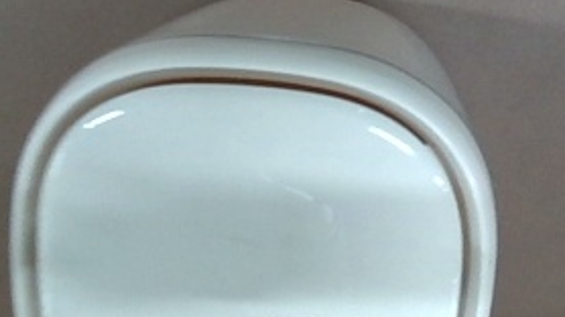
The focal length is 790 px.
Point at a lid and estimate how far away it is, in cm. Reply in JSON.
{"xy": [204, 212], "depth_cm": 20.7}
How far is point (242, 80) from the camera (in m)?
0.203
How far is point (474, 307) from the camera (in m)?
0.212
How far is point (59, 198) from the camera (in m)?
0.208
